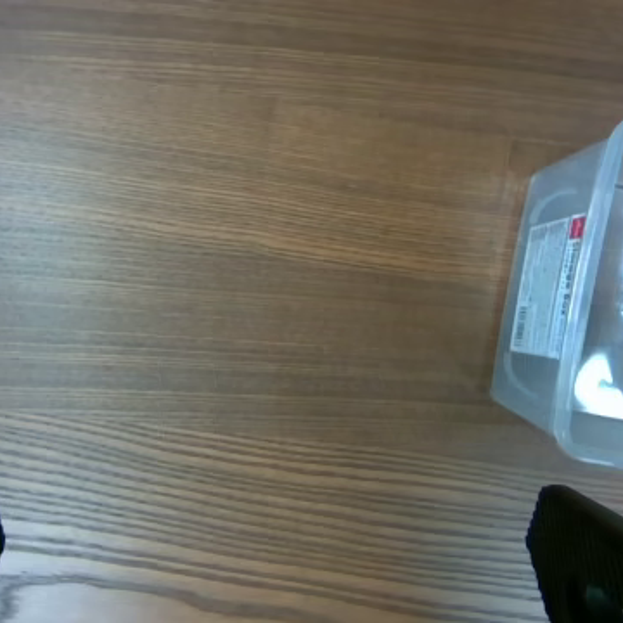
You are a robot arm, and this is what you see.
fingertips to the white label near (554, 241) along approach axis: 24.8 centimetres
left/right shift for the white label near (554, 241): right by 17.0 centimetres
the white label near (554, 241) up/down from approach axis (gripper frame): down by 3.6 centimetres
